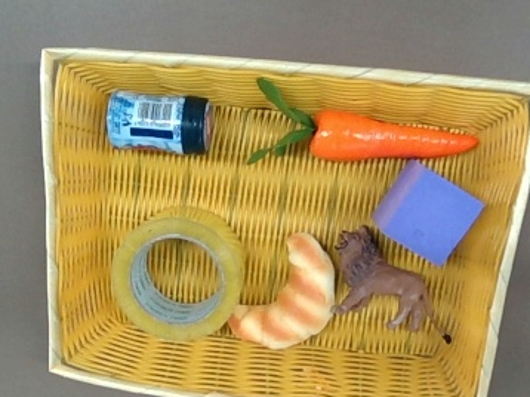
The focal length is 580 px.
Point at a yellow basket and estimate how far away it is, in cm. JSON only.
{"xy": [361, 369], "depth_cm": 53.7}
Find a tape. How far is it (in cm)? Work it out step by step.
Location: (175, 320)
Edge pixels: (111, 274), (243, 274)
Size in pixels = 243 − 111 = 132 px
Actual size ≈ 11.3 cm
Depth = focal length × actual size / size in pixels = 580 × 11.3 / 132 = 49.7 cm
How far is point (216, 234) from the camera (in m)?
0.484
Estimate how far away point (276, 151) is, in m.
0.503
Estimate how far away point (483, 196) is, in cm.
49.1
